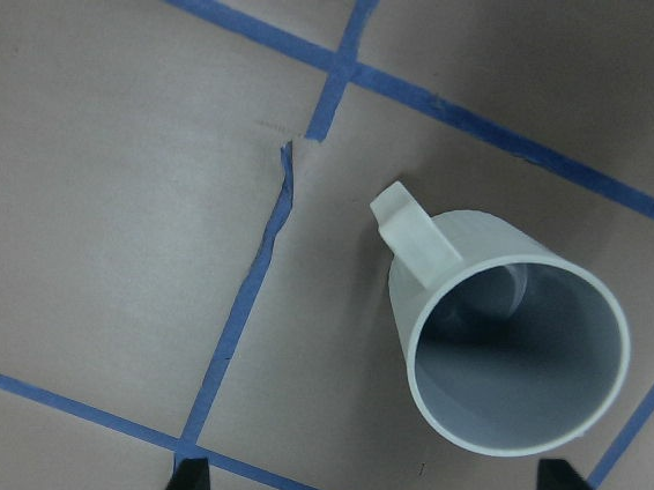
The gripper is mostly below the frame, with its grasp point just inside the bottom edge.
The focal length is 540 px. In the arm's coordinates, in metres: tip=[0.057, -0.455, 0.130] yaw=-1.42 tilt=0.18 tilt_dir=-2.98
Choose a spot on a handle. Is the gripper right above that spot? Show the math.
Handle: at (408, 230)
Going straight down, the gripper lands at: (350, 308)
Offset right in the picture ≈ 0.019 m
Offset up in the picture ≈ 0.060 m
Picture right, in the arm's axes = (cos(yaw), sin(yaw)) = (cos(-1.42), sin(-1.42)) = (0.150, -0.989)
Picture up, in the arm's axes = (-sin(yaw), cos(yaw)) = (0.989, 0.150)
Move = offset right × picture right + offset up × picture up = 0.019 × (0.150, -0.989) + 0.060 × (0.989, 0.150) = (0.062, -0.010) m
Target = tip + move = (0.057, -0.455) + (0.062, -0.010) = (0.119, -0.465) m
Distance to move = √(0.062² + (-0.010)²) = 0.063 m
Lined up (within 0.02 m)? 0.063 ≥ 0.02, so no
